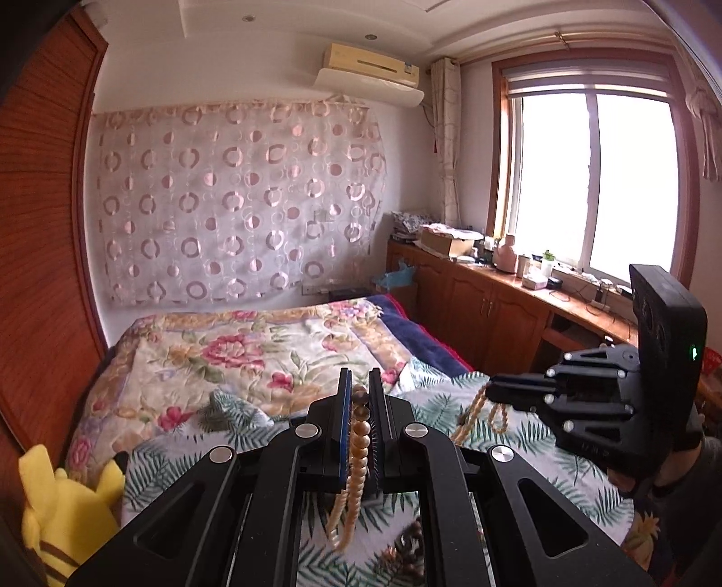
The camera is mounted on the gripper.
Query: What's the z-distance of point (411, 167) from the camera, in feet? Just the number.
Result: 7.2
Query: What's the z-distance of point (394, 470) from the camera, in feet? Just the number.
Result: 0.2
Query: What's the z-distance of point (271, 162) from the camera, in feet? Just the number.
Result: 5.6
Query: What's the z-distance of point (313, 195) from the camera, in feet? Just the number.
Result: 6.4
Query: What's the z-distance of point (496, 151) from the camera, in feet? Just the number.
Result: 5.4
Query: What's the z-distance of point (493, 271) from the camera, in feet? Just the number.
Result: 5.3
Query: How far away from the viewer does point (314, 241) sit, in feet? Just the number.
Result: 6.8
